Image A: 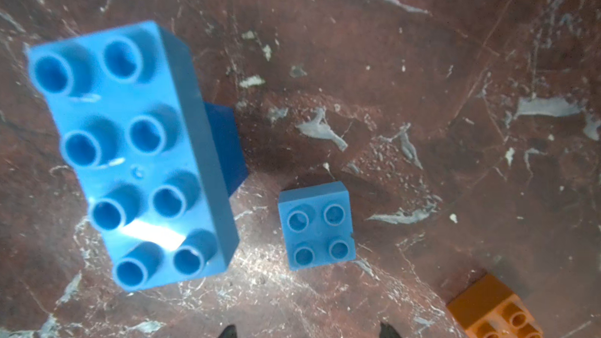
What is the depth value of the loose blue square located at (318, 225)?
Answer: around 11.6 cm
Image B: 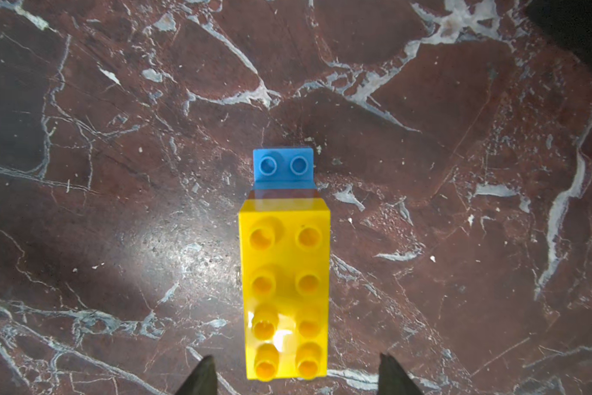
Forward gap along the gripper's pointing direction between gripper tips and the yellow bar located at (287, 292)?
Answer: around 1.7 cm
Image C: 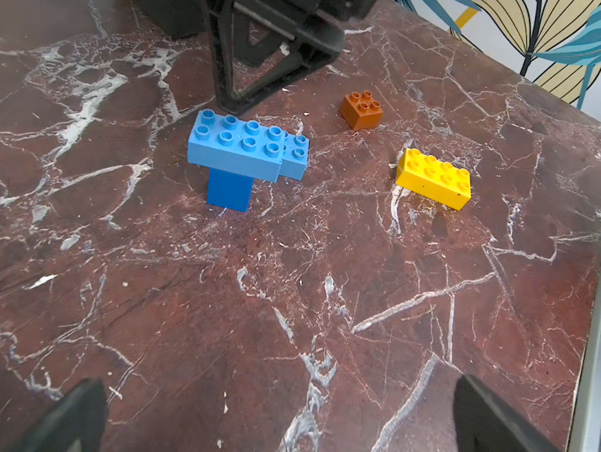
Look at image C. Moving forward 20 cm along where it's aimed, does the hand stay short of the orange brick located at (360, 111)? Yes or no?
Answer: yes
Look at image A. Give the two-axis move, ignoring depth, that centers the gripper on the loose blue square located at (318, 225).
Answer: right: 0.4 cm; up: 2.4 cm
